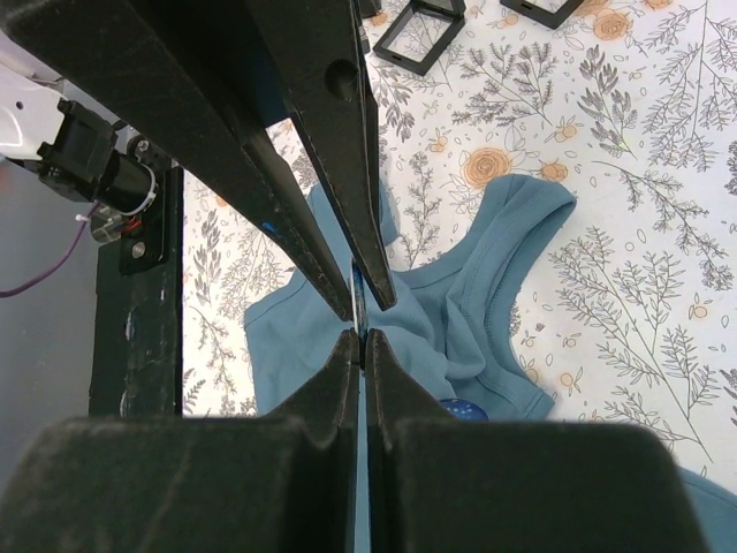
**Any idea how far the shirt near x=461, y=322 is from the spot at x=595, y=224?**
Straight line: 128 mm.

**whether the spot at x=230, y=300 is farther from the viewer than the shirt near x=461, y=322
Reply YES or NO.**
YES

**Tell me the distance from the viewpoint to the spot at x=225, y=301.**
Its depth is about 459 mm.

**Can you tell how far the spot at x=397, y=309 is from the camera?**
Looks like 341 mm.

**Verify: the spot at x=513, y=67 has smaller depth from the camera than the spot at x=595, y=224. Reply YES or NO.**
NO

**Give me the depth of the spot at x=454, y=115.**
Estimated at 417 mm.

**please estimate depth for the spot at x=232, y=387**
426 mm, roughly.

